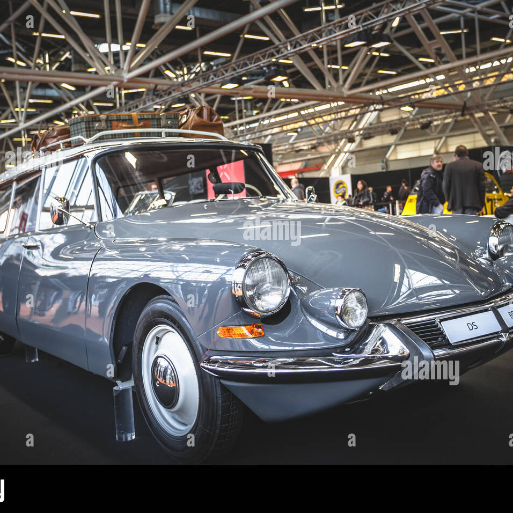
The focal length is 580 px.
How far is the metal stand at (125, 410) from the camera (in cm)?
291.6
